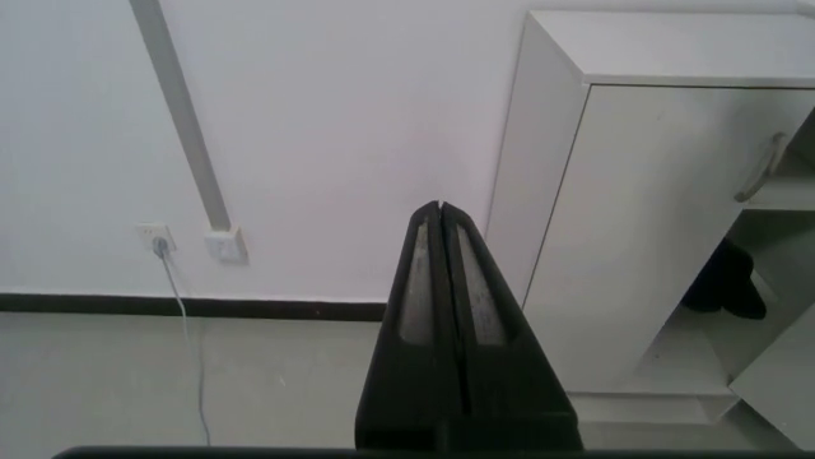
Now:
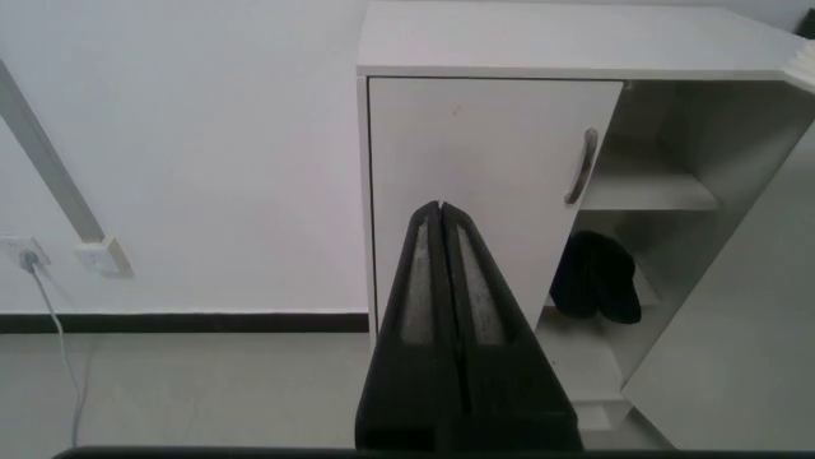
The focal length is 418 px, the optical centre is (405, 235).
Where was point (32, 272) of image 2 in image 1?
[162, 257]
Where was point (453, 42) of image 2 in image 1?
[654, 53]
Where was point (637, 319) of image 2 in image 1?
[762, 315]
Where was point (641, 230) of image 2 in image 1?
[754, 229]
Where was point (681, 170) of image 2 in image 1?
[814, 171]
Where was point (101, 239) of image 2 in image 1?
[228, 228]
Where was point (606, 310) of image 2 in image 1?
[728, 305]
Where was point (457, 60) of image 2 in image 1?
[672, 71]
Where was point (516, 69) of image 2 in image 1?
[728, 79]
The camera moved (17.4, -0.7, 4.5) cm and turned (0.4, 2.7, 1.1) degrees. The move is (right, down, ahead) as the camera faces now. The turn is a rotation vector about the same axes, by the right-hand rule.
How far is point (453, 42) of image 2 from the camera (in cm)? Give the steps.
Match in image 1: (654, 53)
Lens distortion: small
With the camera's turn undone = (654, 53) rotated by (-0.4, -2.7, -1.1) degrees = (624, 57)
Disparity in x = 624 − 453 = 171 px
Pixels from centre = 624 − 405 = 219 px
Depth = (focal length × move right − pixels from centre × move ahead) / disparity = (418 × 17.4 − 219 × 4.5) / 171 = (7273.2 − 985.5) / 171 = 6287.7 / 171 = 36.8 cm
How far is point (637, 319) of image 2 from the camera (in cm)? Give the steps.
Match in image 1: (762, 315)
Lens distortion: small
With the camera's turn undone = (762, 315) rotated by (-0.4, -2.7, -1.1) degrees = (731, 309)
Disparity in x = 731 − 637 = 94 px
Pixels from centre = 731 − 405 = 326 px
Depth = (focal length × move right − pixels from centre × move ahead) / disparity = (418 × 17.4 − 326 × 4.5) / 94 = (7273.2 − 1467) / 94 = 5806.2 / 94 = 61.8 cm
